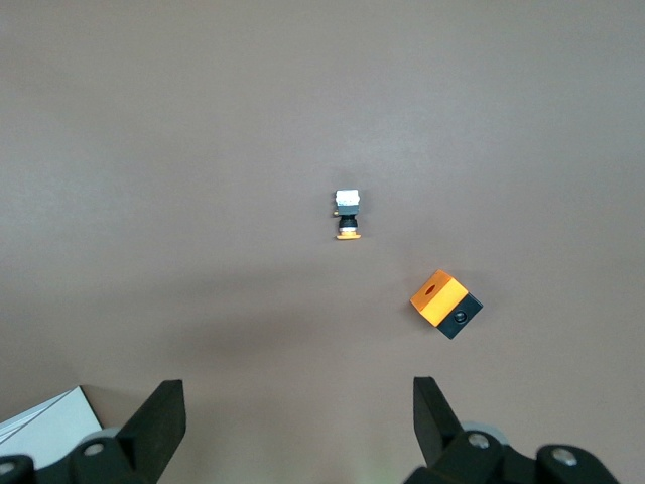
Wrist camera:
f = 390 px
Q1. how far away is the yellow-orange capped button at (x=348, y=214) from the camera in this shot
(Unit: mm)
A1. Approximately 606 mm.

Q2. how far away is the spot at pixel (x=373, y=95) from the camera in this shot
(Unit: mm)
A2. Approximately 607 mm.

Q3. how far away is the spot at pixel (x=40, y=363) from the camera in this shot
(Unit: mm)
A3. Approximately 668 mm.

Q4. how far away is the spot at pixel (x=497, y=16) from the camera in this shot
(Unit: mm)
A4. Approximately 590 mm.

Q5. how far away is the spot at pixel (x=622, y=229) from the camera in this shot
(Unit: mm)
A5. Approximately 627 mm.

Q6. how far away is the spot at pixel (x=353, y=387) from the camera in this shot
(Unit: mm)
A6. Approximately 669 mm.

